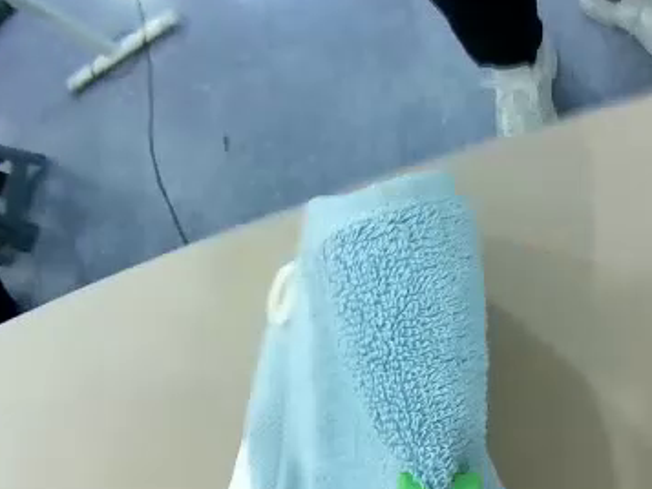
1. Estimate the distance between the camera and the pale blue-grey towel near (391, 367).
About 139 mm
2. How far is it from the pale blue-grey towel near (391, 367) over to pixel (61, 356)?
About 335 mm
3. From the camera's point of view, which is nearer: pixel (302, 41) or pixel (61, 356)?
Pixel (61, 356)
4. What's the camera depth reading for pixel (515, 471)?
About 240 mm
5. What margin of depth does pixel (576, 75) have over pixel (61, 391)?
About 785 mm
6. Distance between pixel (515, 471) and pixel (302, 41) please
About 1494 mm
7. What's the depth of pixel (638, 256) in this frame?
About 234 mm
